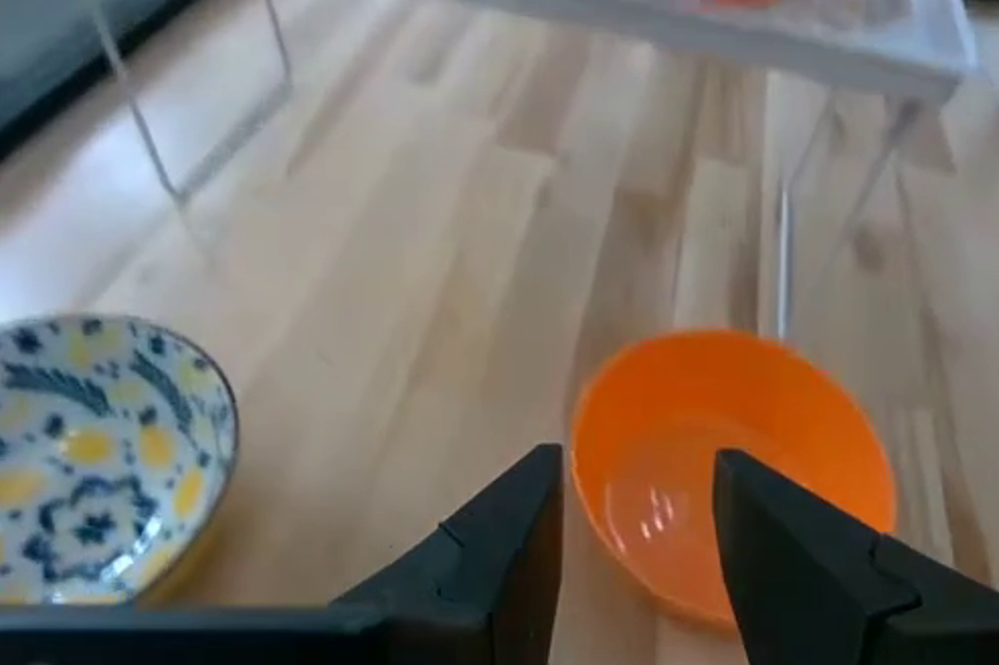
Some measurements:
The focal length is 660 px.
After a pan to centre the plain orange bowl at pixel (664, 447) that stops halfway, on which side of centre does the plain orange bowl at pixel (664, 447) remain, right or left?
Answer: right
I want a half-size crop that excludes the part of the floral bowl at pixel (67, 453). Which half do I discard, left or right?
Answer: left
